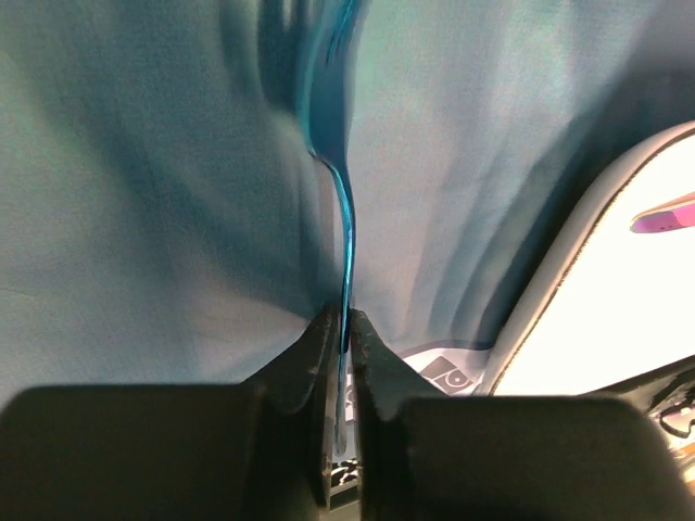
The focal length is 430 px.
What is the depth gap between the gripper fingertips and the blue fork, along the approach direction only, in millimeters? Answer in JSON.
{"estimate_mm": 9}

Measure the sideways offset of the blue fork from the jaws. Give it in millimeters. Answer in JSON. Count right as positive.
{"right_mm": -4}

